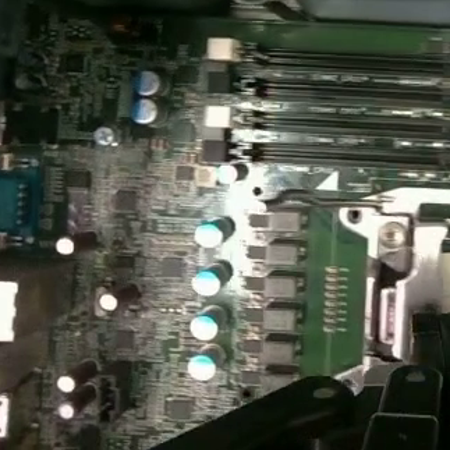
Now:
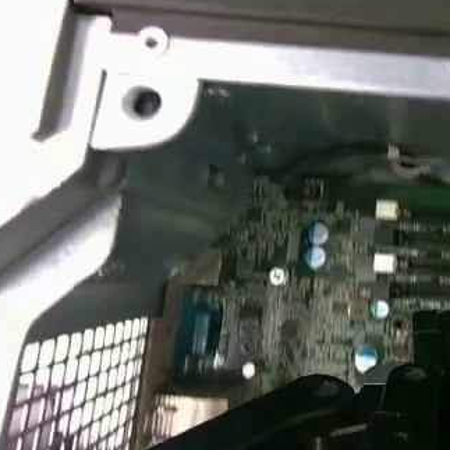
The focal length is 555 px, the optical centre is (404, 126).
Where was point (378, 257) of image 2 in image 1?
[214, 108]
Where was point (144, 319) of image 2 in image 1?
out of view
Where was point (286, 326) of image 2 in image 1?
[121, 196]
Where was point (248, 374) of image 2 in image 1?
[65, 247]
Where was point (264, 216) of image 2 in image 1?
[87, 65]
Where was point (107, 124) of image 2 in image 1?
out of view
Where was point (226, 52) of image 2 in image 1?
out of view
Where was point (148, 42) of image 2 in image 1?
out of view
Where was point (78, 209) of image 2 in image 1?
out of view
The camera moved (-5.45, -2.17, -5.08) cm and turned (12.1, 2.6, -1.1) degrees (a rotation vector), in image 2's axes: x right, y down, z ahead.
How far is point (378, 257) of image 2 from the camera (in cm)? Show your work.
Match in image 1: (214, 108)
Lens distortion: small
Corrected for the turn = (214, 108) rotated by (-12.1, -2.6, 1.1) degrees = (181, 223)
Shift in x = 181 - 378 = -197 px
Pixels from centre = 181 - 404 = -223 px
Depth = (focal length × move right - pixels from centre × move ahead) / shift = (555 × (-5.45) - (-223) × (-5.08)) / (-197) = (-3024.75 - 1132.84) / (-197) = -4157.59 / (-197) = 21.1 cm
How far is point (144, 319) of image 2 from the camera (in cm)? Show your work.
Match in image 1: out of view, so can't triangulate
Depth ≈ 17.7 cm
